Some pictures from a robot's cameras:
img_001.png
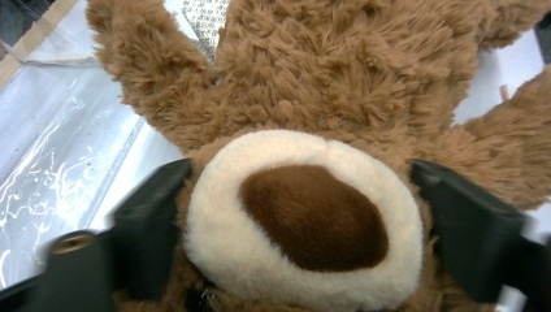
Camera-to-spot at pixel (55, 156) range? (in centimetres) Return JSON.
{"value_cm": 24.2}
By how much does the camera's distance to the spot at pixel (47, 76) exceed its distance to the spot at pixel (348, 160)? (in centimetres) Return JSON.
{"value_cm": 22.6}
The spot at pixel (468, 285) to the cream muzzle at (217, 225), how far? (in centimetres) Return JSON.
{"value_cm": 6.3}
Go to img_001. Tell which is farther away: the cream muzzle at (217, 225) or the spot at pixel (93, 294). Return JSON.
{"value": "cream muzzle at (217, 225)"}
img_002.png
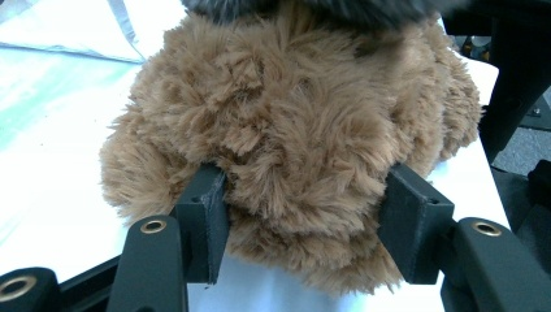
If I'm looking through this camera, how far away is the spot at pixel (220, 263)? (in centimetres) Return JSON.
{"value_cm": 8.0}
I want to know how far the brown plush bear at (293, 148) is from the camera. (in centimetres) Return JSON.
{"value_cm": 7.9}
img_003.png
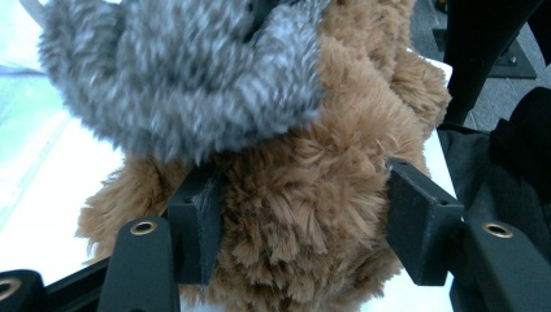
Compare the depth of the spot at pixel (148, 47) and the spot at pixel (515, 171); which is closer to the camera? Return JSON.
{"value": "spot at pixel (148, 47)"}
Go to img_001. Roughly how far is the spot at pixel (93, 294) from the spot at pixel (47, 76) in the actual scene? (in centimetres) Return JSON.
{"value_cm": 34.9}
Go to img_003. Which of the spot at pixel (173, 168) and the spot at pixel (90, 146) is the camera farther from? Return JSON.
{"value": "spot at pixel (90, 146)"}
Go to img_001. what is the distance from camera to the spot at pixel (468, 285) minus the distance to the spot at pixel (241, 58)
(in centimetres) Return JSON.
{"value_cm": -4.1}
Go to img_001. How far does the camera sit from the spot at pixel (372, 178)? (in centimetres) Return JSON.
{"value_cm": 7.4}
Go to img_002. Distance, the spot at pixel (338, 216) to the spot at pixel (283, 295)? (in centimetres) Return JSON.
{"value_cm": 9.2}
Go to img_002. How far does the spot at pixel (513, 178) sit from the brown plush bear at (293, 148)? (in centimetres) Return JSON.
{"value_cm": 37.9}
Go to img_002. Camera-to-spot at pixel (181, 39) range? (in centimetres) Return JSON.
{"value_cm": 9.2}
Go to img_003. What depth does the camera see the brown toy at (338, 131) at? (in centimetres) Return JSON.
{"value_cm": 8.2}
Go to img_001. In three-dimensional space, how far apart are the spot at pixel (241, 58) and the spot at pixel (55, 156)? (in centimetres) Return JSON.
{"value_cm": 22.5}
